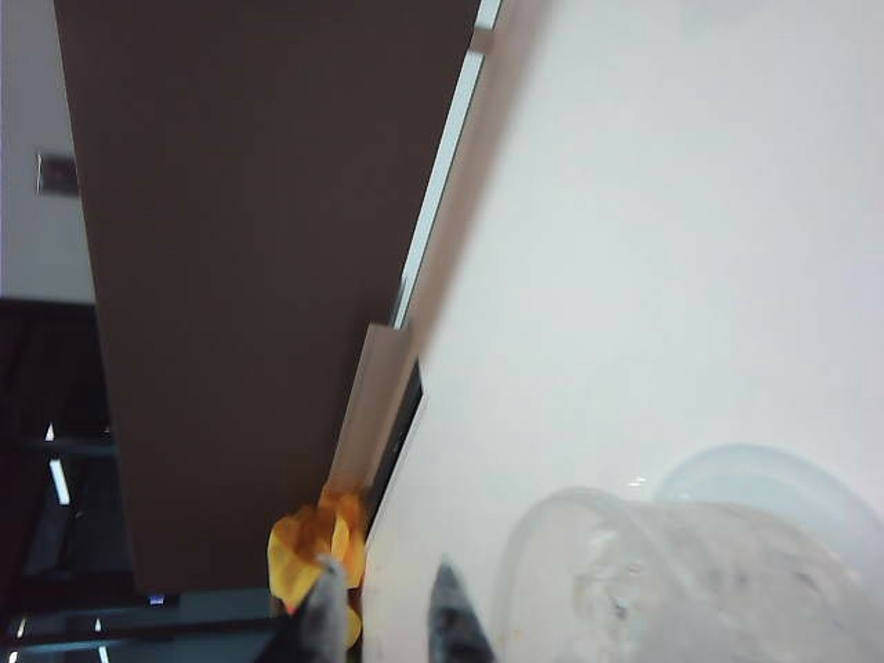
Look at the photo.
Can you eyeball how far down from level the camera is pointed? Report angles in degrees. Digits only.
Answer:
17
